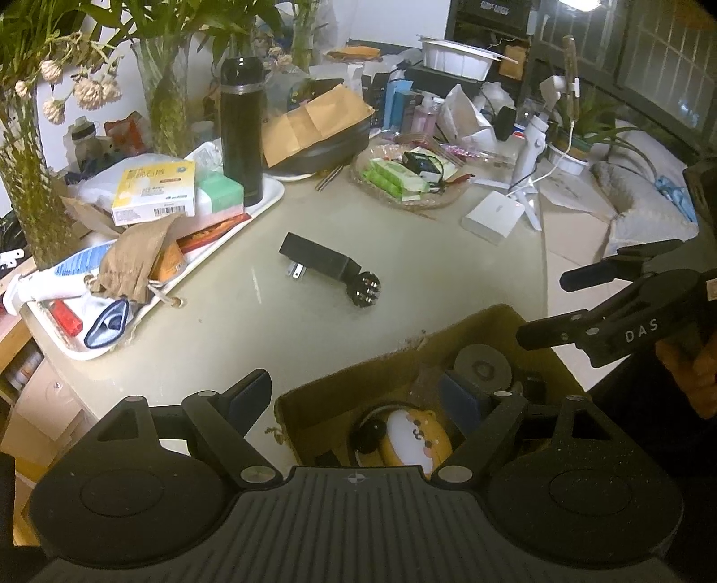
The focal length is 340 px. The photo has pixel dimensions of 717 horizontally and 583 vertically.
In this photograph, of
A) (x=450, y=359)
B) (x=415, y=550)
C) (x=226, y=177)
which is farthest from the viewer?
(x=226, y=177)

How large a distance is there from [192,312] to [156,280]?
61mm

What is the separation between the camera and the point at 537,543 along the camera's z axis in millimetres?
36

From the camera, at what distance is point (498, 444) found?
6.9 cm

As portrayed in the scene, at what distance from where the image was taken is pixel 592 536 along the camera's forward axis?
0.035 metres

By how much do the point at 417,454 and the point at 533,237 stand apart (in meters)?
0.490

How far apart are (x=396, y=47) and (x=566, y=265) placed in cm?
123.0

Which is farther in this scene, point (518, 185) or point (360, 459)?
point (518, 185)

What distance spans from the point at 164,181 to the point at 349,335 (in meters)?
0.312

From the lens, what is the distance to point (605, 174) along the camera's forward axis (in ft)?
4.498

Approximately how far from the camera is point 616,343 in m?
0.124

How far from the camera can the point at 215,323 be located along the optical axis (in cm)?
35.1

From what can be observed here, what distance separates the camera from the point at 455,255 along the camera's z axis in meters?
0.481

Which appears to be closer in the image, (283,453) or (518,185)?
(283,453)

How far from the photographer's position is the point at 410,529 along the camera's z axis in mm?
45

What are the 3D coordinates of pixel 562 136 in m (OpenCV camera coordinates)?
(1.067, -0.840, 1.326)

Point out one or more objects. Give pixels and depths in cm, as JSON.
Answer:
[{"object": "brown cardboard box", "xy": [394, 359], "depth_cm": 26.5}]

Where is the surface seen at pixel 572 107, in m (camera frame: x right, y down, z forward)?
(0.394, -0.347, 0.433)
